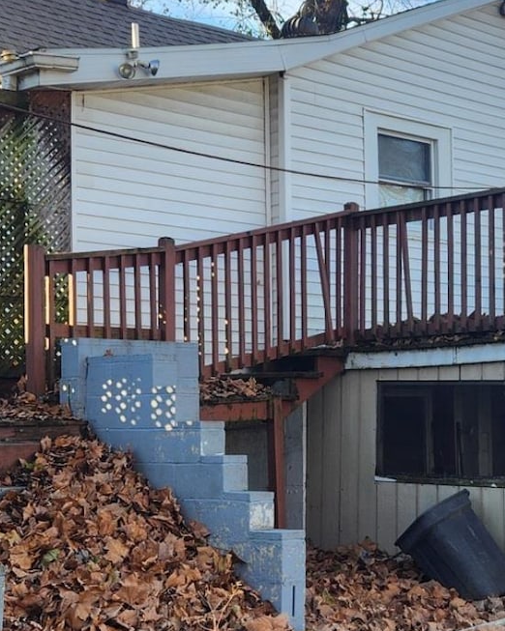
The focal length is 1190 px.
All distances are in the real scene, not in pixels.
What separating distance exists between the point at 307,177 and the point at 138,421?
520 centimetres

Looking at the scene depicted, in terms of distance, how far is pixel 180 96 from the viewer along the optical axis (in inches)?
471

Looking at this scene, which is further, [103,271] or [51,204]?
[51,204]

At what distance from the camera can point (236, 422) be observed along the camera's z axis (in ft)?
34.8

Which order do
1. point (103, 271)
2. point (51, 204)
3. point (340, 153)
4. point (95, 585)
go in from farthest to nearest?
1. point (340, 153)
2. point (51, 204)
3. point (103, 271)
4. point (95, 585)

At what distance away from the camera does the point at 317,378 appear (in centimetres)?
1137

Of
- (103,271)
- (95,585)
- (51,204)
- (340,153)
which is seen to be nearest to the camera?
(95,585)

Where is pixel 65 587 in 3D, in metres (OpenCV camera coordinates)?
(-1.04, 1.51, 6.78)

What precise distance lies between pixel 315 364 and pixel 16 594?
17.9ft

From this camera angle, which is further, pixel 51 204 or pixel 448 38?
pixel 448 38

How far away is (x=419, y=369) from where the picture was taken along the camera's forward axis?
1110cm

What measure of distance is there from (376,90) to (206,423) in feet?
21.5

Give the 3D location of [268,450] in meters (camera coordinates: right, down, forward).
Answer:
(0.15, 1.25, 11.09)

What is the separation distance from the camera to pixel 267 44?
39.5 feet

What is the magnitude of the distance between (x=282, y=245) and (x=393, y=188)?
3521 mm

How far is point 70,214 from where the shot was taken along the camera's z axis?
11.1 metres

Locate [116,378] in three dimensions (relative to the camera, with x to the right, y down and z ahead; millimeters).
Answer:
(-954, 440, 8509)

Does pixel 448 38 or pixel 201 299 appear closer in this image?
pixel 201 299

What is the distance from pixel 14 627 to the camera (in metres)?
6.31

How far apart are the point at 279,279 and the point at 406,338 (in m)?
1.48

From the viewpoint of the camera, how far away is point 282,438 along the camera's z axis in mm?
10734

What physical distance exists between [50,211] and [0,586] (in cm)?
542

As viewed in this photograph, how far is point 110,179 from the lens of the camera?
11.4 m
